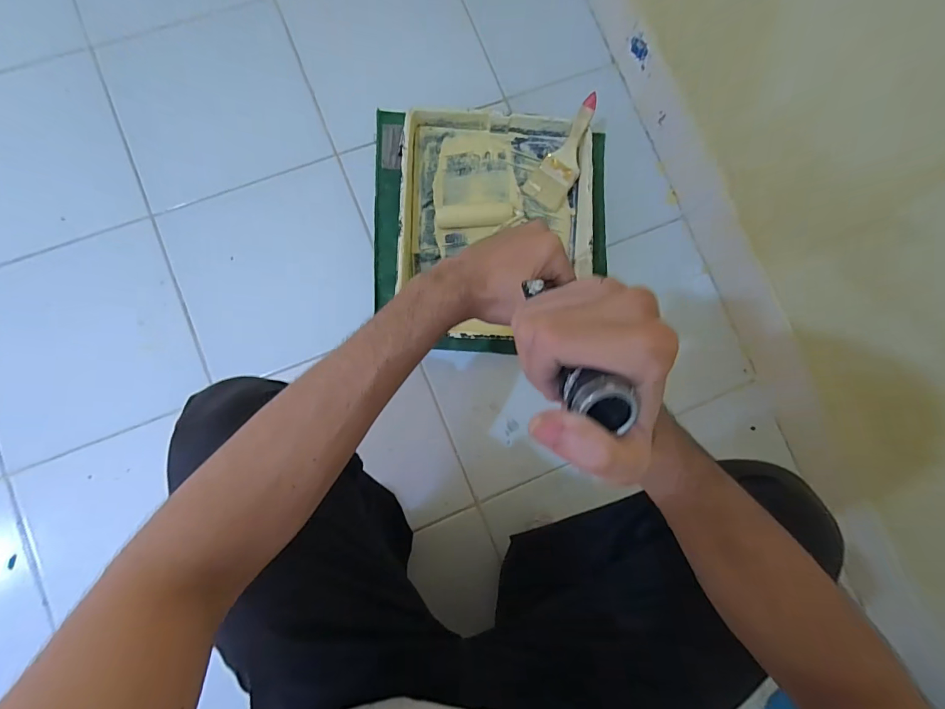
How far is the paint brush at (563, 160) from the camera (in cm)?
63.9
